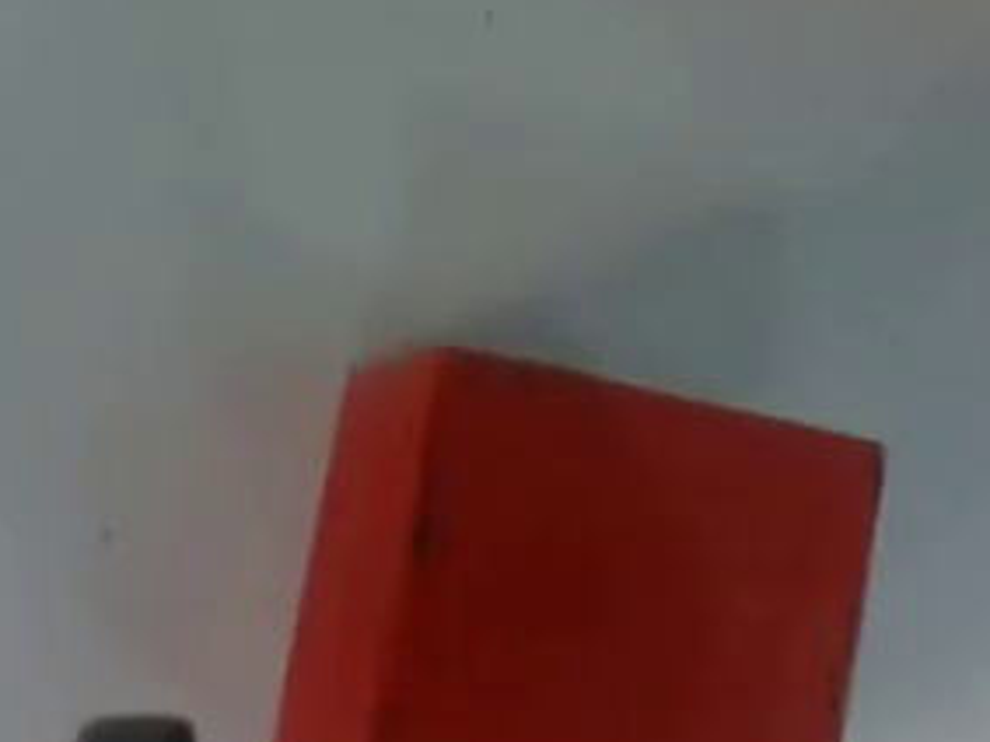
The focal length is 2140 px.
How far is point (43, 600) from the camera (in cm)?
25.8
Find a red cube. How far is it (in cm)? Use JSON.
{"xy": [575, 638], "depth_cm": 21.7}
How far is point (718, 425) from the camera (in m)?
0.224
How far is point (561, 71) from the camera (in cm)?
27.8
